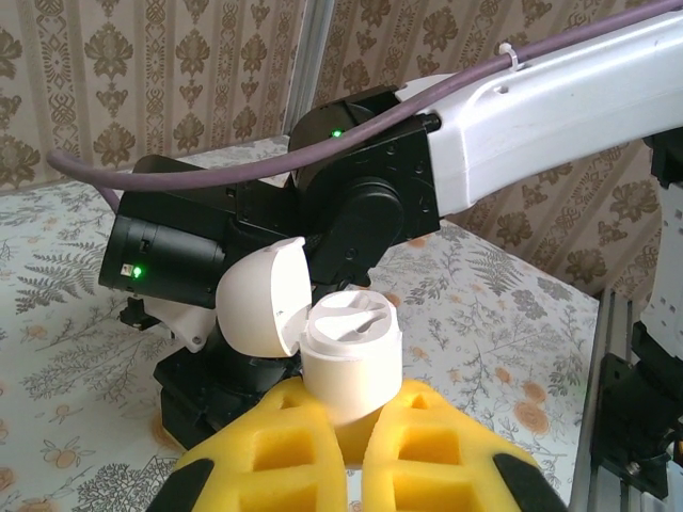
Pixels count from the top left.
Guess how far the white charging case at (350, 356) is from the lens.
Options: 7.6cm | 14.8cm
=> 7.6cm
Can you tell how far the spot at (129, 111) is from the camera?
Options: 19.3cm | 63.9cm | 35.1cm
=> 63.9cm
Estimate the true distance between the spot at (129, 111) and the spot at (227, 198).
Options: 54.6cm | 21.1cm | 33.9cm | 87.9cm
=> 54.6cm
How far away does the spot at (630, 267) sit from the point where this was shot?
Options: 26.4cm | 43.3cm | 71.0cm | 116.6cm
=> 71.0cm
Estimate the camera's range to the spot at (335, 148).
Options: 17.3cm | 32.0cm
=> 17.3cm
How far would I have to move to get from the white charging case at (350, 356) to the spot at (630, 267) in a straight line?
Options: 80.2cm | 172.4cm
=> 80.2cm
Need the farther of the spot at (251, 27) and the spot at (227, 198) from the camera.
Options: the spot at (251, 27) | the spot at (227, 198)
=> the spot at (251, 27)
